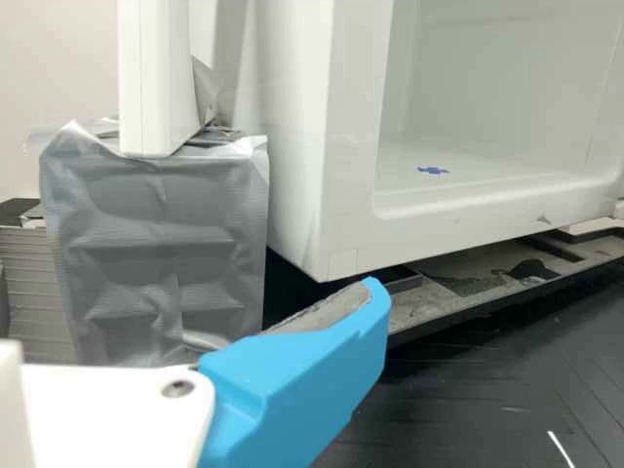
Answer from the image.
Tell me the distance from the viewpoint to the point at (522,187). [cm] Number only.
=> 31.3
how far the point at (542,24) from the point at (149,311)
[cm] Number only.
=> 40.3
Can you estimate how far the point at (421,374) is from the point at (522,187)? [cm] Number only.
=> 16.0
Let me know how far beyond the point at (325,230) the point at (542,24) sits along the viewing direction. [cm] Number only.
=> 16.0
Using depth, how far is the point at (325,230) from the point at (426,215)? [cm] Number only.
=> 7.2
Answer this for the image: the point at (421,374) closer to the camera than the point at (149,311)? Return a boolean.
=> False
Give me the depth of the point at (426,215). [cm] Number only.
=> 25.9
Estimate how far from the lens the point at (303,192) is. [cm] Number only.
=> 22.8
